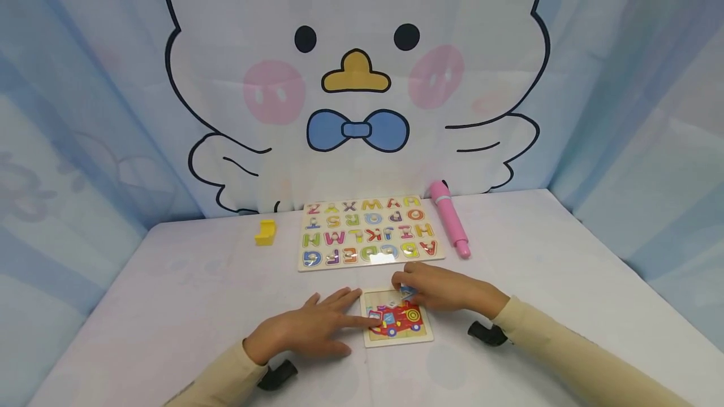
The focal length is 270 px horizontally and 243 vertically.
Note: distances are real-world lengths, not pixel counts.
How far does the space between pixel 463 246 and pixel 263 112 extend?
1.554 feet

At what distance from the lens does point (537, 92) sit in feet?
1.74

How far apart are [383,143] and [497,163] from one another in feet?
0.94

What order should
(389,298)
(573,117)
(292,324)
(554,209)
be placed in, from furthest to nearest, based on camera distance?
(554,209)
(573,117)
(389,298)
(292,324)

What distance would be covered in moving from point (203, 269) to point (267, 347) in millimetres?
300

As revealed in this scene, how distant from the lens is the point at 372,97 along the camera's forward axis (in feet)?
1.75

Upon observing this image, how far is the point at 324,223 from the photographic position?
0.64 metres

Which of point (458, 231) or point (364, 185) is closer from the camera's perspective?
point (458, 231)

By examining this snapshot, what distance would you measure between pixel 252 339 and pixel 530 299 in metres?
0.44

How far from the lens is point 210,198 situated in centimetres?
63.0

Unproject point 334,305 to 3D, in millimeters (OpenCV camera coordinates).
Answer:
(-41, 176, 438)

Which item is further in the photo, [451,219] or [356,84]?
[451,219]

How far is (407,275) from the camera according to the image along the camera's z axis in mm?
453

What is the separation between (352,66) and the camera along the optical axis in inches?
19.76

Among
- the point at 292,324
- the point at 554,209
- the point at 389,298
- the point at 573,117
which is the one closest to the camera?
the point at 292,324

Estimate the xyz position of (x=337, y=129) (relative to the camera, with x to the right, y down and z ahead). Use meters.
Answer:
(-0.048, -0.181, 0.586)

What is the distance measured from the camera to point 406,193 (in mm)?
710

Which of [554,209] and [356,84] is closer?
[356,84]

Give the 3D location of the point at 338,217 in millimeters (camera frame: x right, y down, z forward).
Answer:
(-52, 32, 654)

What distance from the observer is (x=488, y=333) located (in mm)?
394

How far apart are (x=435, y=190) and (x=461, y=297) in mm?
364

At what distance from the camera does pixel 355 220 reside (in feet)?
2.12

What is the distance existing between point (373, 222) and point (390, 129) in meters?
0.23
